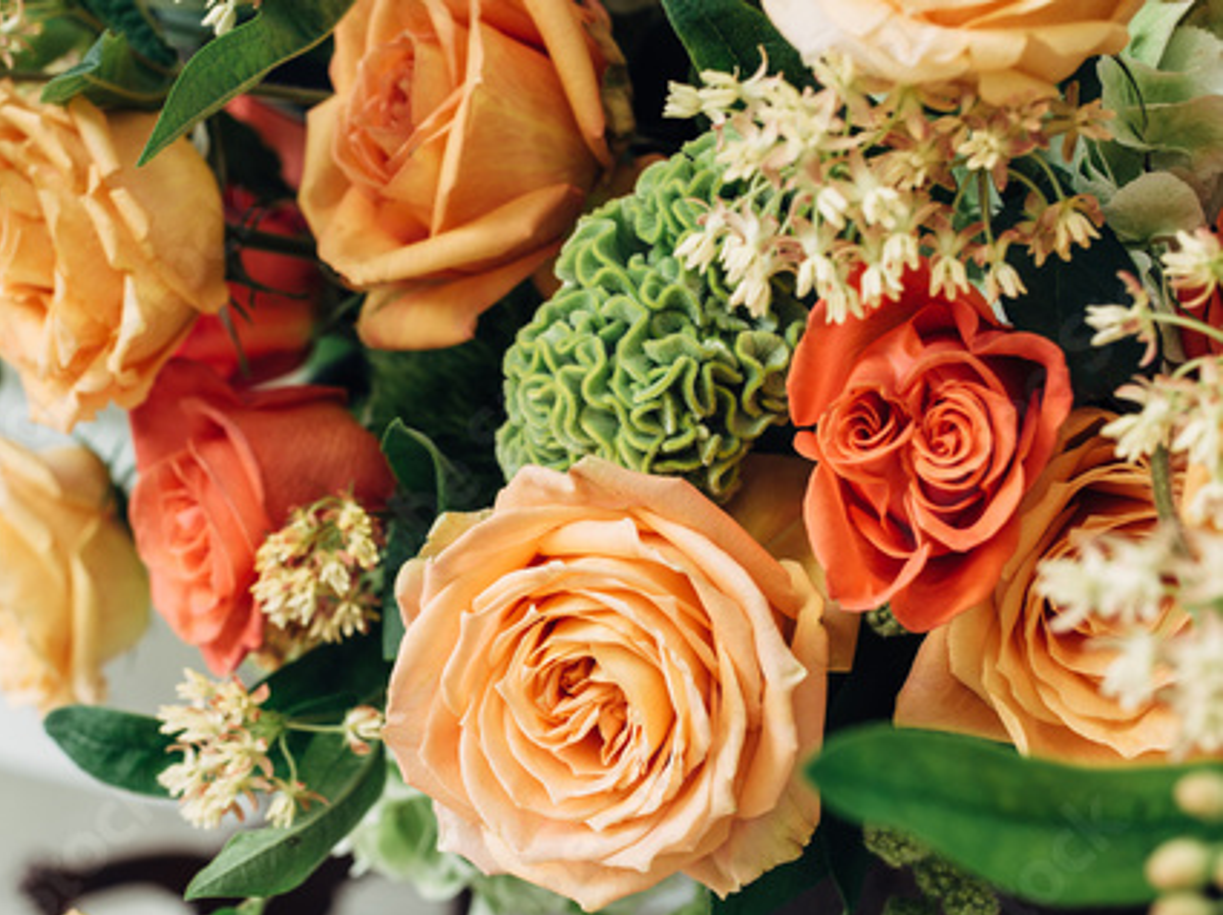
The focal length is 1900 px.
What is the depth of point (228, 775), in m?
0.390
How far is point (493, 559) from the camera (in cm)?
35.3
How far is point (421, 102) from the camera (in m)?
0.393
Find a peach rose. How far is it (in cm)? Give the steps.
Location: (608, 689)
Edges: (412, 562), (810, 827)
Size in the image = sqrt((810 - 412)^2 + (827 - 562)^2) = 478 px
Physical size: about 8.7 cm
Depth = focal length * physical size / size in the image = 1900 * 8.7 / 478 = 34.6 cm
